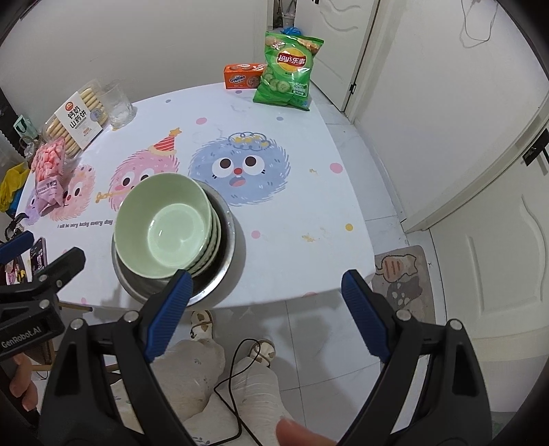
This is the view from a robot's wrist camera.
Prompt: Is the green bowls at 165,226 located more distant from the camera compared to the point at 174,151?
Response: No

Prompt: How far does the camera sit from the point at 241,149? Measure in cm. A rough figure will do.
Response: The point at 241,149 sits about 38 centimetres away.

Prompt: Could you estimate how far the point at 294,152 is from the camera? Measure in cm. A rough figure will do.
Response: Depth: 38 centimetres.

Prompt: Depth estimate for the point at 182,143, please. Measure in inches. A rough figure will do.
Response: Its depth is about 15 inches.

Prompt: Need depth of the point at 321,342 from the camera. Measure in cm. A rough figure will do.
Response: The point at 321,342 sits about 84 centimetres away.

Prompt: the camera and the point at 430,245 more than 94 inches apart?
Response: No

